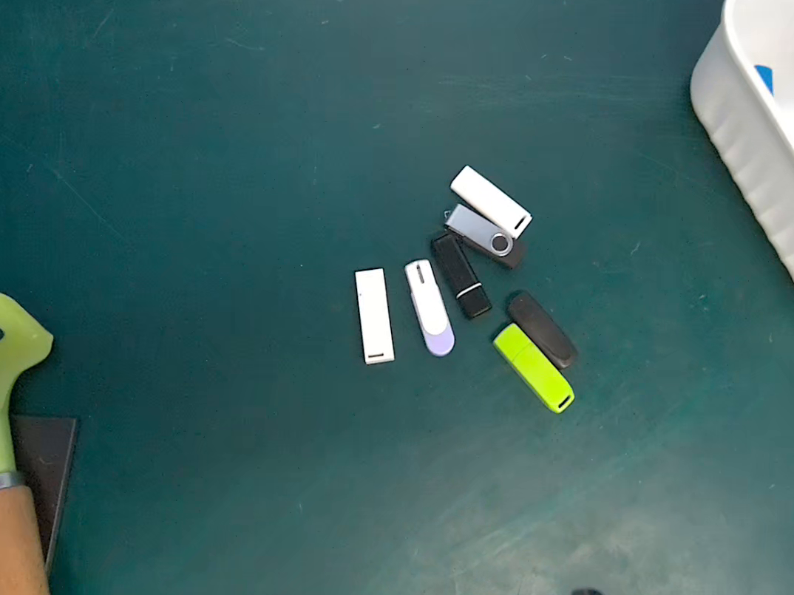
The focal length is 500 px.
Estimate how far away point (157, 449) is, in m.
0.289
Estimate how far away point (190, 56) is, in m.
0.346
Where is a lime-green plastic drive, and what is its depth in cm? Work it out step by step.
Location: (514, 345)
Endpoints: (502, 331), (568, 406)
Apparent size = sqrt((568 - 502)^2 + (406 - 331)^2) = 100 px
True size: about 5.8 cm
Distance = focal length * true size / apparent size = 500 * 5.8 / 100 = 29.0 cm
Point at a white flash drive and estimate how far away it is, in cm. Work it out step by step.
Location: (377, 335)
Endpoints: (368, 270), (380, 362)
Apparent size = sqrt((380 - 368)^2 + (362 - 270)^2) = 93 px
True size: about 5.5 cm
Distance = focal length * true size / apparent size = 500 * 5.5 / 93 = 29.6 cm
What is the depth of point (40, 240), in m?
0.313
